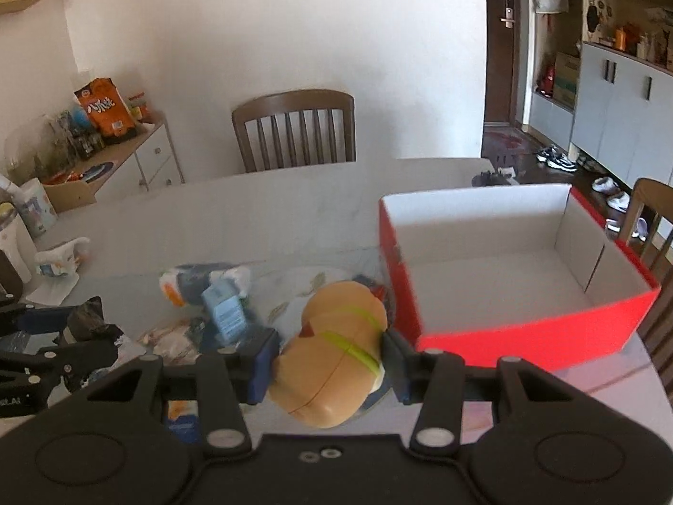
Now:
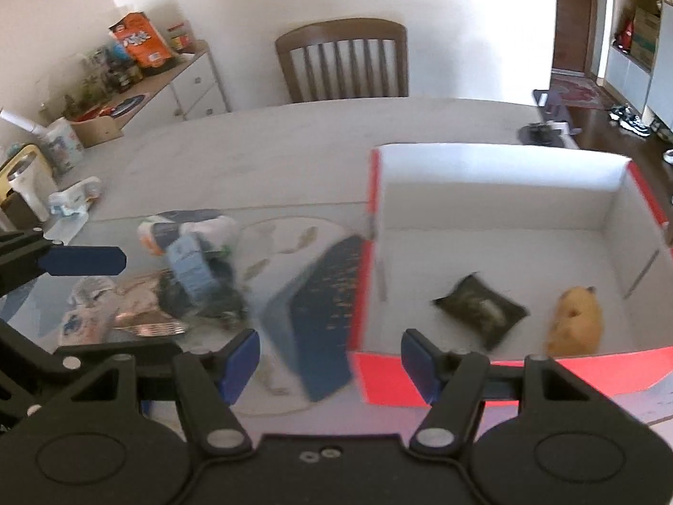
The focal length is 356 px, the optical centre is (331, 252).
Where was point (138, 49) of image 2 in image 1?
[101, 117]
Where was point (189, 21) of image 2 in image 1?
[148, 91]
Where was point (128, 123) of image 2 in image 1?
[99, 189]
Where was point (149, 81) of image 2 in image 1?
[113, 149]
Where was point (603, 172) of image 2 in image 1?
[553, 198]
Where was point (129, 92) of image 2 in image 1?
[92, 160]
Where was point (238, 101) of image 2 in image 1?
[192, 173]
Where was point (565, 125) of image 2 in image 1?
[512, 170]
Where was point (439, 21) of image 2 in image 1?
[381, 88]
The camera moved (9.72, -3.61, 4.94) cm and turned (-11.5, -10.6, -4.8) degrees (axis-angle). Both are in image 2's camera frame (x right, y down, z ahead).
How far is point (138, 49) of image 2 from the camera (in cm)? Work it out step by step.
Match in image 1: (101, 117)
Lens distortion: too large to triangulate
Depth by eye ≈ 95.1 cm
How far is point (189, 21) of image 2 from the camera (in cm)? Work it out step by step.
Match in image 1: (148, 91)
Lens distortion: too large to triangulate
Depth by eye ≈ 105.6 cm
